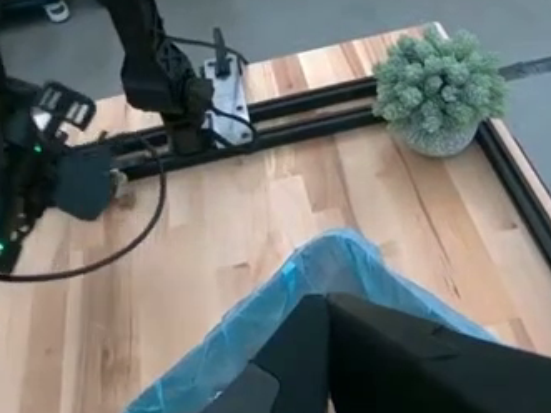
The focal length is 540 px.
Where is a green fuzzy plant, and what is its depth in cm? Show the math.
Pixel: (441, 85)
Endpoints: (394, 132), (480, 46)
Size in the image = √((480 - 394)² + (132 - 46)²) = 122 px
Actual size ≈ 13.1 cm
Distance from the camera = focal length · actual size / size in the image = 540 · 13.1 / 122 = 58.0 cm
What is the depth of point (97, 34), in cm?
228.8
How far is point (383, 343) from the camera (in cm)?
7.8
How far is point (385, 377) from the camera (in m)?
0.07
